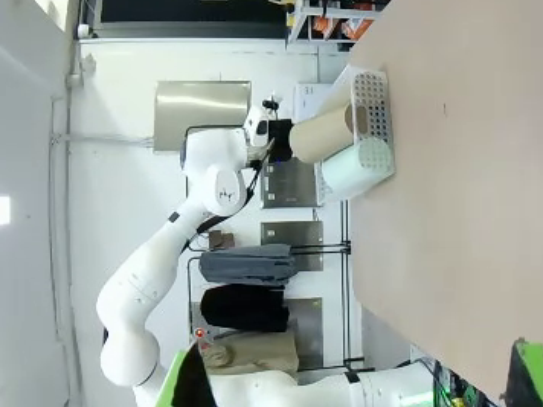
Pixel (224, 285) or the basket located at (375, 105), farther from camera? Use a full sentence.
As for pixel (224, 285) and the basket located at (375, 105), the farther away is pixel (224, 285).

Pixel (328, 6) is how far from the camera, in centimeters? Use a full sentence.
The z-distance from the camera to pixel (328, 6) is 301.8cm.

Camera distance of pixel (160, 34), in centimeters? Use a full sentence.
The z-distance from the camera to pixel (160, 34) is 422.0cm.

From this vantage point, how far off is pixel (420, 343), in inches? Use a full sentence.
From the viewpoint of this photo, pixel (420, 343) is 32.1in away.

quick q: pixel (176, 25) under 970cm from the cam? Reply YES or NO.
YES

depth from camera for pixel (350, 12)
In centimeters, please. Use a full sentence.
Along the camera's viewing axis, pixel (350, 12) is 304.6cm out.

